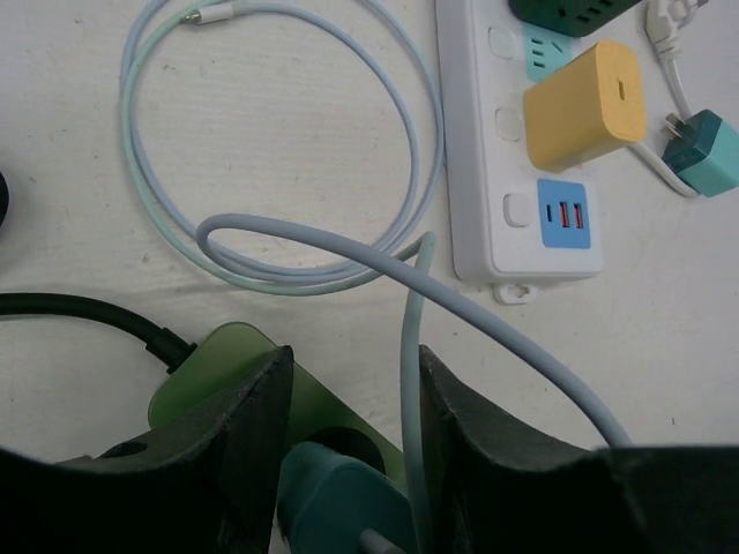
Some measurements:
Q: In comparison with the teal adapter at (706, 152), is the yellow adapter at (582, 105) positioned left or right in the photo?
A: left
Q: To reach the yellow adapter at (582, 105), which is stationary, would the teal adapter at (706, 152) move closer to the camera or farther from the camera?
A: closer
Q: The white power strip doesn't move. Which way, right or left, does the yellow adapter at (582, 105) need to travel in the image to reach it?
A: left
